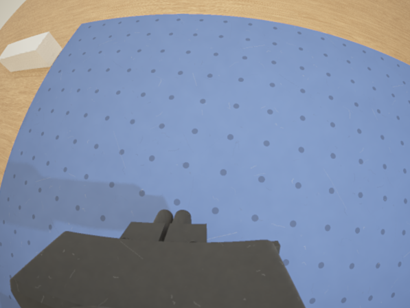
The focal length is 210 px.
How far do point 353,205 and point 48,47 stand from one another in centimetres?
191.8

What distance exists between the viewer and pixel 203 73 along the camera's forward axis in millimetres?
210

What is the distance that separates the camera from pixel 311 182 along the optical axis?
0.535 ft

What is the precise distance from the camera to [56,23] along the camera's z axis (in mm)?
1551

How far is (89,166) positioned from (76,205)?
0.04m

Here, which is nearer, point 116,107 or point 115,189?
point 115,189

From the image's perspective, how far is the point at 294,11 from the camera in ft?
3.95

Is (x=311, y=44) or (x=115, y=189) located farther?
(x=311, y=44)

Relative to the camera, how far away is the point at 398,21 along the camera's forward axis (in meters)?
1.17

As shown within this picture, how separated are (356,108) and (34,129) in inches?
15.09

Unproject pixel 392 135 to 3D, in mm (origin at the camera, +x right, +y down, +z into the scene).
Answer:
(201, -19, 166)

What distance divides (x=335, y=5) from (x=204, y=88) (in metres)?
1.89

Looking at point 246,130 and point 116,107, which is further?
point 116,107

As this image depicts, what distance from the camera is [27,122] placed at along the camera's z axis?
22.2 centimetres

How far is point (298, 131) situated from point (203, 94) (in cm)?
9.7

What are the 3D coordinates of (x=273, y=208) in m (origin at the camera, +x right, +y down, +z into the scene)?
(0.055, 0.044, 0.160)

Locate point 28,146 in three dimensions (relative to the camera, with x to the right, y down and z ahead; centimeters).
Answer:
(-22.6, -0.9, 20.8)

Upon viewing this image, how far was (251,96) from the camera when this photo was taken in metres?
0.20

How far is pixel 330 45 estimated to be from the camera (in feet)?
0.69

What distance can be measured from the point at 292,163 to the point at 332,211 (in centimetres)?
5.5

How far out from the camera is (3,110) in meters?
1.24
